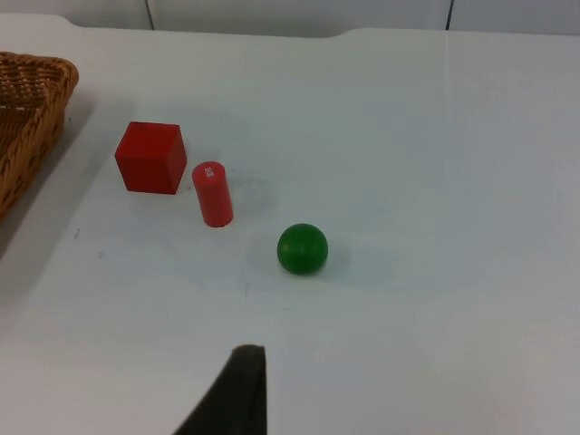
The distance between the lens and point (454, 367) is 0.404 metres.
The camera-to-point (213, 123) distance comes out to 0.602 metres.
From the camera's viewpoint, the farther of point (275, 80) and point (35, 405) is point (275, 80).
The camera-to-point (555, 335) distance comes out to 0.417 metres.
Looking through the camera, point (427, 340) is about 0.419 metres away.
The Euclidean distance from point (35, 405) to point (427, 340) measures 0.290 metres.
